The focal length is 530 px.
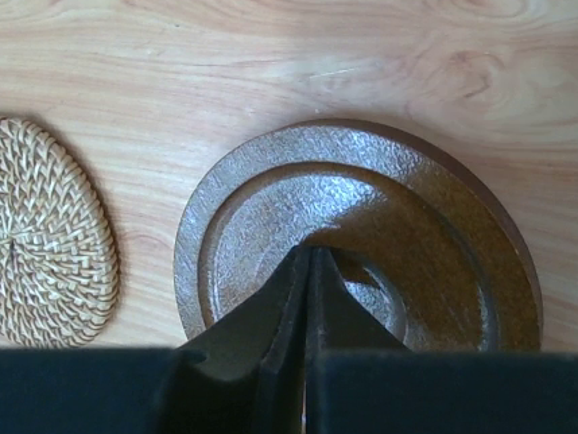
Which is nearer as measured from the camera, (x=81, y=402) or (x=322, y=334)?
(x=81, y=402)

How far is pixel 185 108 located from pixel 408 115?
7.0 cm

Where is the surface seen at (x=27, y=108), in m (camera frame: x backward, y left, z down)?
(-0.193, 0.093, -0.039)

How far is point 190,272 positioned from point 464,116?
0.094 m

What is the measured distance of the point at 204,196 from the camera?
0.504ft

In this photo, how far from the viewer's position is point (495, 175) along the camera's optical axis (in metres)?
0.125

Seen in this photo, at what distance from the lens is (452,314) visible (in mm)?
130

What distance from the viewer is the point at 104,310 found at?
0.201 meters

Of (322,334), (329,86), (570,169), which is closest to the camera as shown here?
(322,334)

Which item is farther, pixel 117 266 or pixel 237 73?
pixel 117 266

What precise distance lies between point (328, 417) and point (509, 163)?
4.23 inches

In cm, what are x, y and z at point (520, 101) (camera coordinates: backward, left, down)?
(-11.7, -5.4, -2.7)

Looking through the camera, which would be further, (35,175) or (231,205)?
(35,175)

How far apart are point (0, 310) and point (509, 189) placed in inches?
8.26

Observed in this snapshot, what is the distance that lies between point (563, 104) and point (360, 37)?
51 mm

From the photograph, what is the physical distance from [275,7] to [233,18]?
0.044 feet

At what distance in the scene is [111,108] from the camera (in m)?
0.175

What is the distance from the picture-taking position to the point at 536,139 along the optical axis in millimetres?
118

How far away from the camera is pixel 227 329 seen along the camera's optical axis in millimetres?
90

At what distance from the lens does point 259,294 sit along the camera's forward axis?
0.353ft

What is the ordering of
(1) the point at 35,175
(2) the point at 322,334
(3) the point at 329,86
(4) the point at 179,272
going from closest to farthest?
(2) the point at 322,334 → (3) the point at 329,86 → (4) the point at 179,272 → (1) the point at 35,175

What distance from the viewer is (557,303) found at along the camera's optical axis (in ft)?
0.420

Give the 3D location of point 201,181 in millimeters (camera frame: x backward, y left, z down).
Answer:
(-152, 25, -10)
